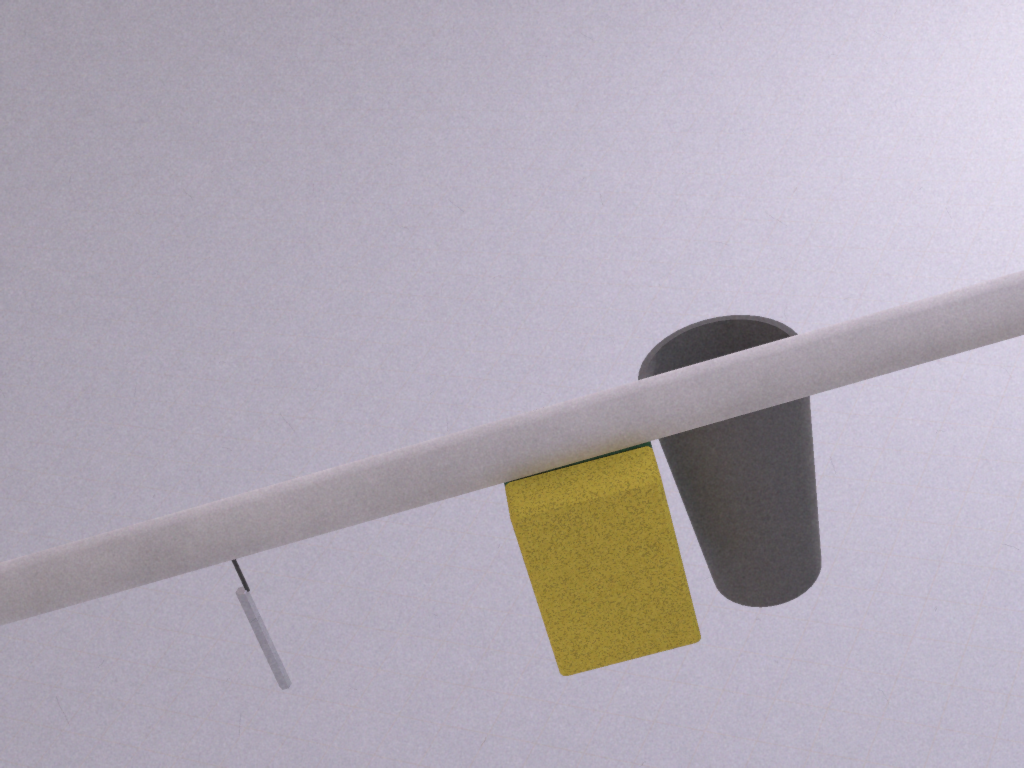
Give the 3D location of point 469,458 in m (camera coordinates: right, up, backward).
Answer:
(-0.016, -0.027, -0.661)

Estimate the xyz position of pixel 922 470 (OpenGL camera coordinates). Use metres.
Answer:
(0.272, -0.057, -1.195)

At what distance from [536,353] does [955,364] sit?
324 mm

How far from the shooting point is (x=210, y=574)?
1.293 metres

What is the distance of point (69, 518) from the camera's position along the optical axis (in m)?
1.388

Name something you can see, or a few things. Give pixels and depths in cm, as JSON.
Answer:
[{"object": "cup", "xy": [746, 474], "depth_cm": 68.8}]

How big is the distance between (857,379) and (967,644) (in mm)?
457

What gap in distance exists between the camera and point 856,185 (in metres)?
1.484

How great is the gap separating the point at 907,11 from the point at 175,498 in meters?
0.832

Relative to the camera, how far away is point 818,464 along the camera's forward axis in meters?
1.225

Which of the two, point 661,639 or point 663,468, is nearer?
point 661,639

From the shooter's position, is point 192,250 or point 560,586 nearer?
point 560,586

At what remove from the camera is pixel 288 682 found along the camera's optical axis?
722 mm

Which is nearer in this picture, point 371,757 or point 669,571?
point 669,571

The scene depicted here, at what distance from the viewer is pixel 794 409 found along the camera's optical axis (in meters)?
0.681

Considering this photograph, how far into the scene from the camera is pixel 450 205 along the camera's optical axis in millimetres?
1622

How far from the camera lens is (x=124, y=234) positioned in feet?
5.679

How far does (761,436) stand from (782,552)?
0.215 ft
